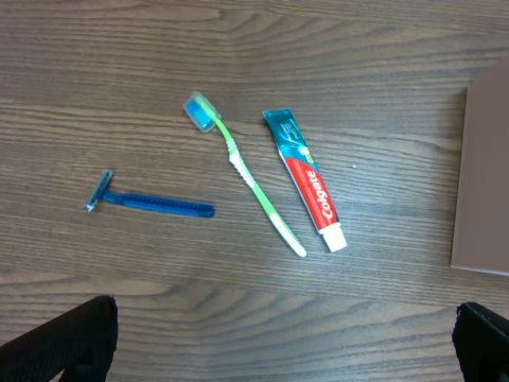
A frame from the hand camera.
Prompt: Give me the longest visible dimension of the toothpaste tube. Roughly is fine.
Response: The longest side of the toothpaste tube is approximately 14 centimeters.

Prompt: Along the viewing direction, how far away is the toothpaste tube? Roughly is fine.
Response: The camera sees the toothpaste tube at a depth of 32 centimeters.

